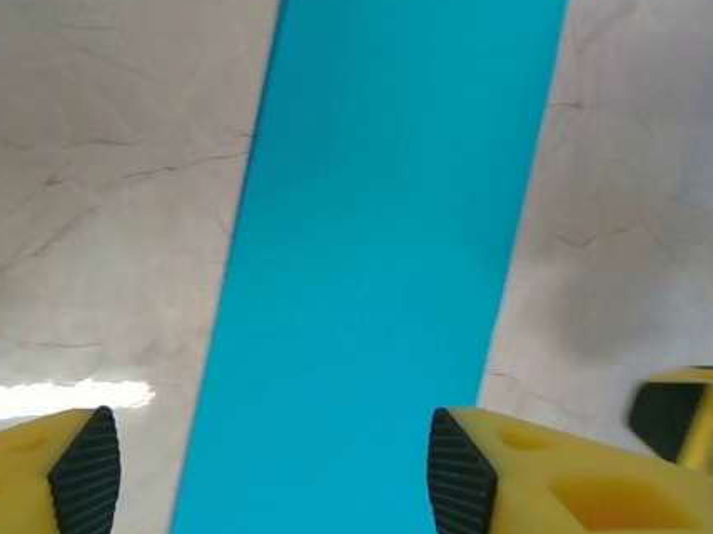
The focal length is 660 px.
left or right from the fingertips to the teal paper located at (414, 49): right
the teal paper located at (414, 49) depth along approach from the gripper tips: 89 mm
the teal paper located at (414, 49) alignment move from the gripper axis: 35 mm right and 34 mm up
